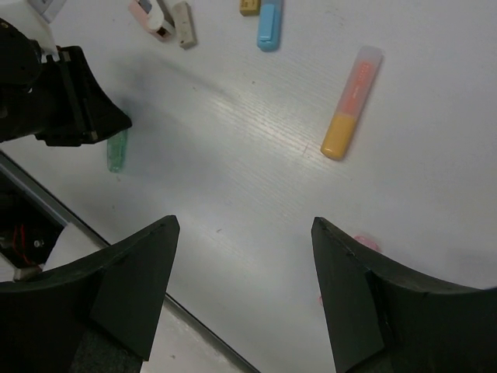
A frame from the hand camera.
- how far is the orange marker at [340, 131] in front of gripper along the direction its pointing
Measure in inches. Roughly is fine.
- 6 in or so.
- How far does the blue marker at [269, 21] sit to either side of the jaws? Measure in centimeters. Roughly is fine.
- About 2 cm right.
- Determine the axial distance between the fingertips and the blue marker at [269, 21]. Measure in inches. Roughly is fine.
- About 11 in along the axis.
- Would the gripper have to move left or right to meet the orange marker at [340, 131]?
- Should be right.
